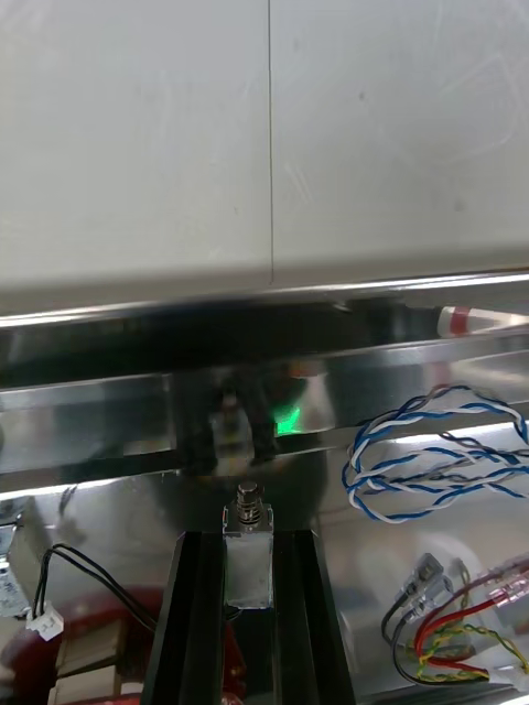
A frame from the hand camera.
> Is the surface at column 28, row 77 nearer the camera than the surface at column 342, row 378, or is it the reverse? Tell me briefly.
Closer: the surface at column 28, row 77
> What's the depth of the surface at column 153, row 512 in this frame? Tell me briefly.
Maybe 0.118 m.
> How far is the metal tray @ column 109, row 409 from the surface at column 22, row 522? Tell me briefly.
Estimated: 0.043 m.
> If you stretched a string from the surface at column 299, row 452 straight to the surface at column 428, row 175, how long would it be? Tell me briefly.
Estimated: 0.074 m.
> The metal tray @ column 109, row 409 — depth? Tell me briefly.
It's 0.101 m away.
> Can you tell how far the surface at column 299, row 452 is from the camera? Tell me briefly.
Estimated at 0.117 m.
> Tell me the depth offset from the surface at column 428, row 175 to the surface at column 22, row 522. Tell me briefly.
0.023 m behind.
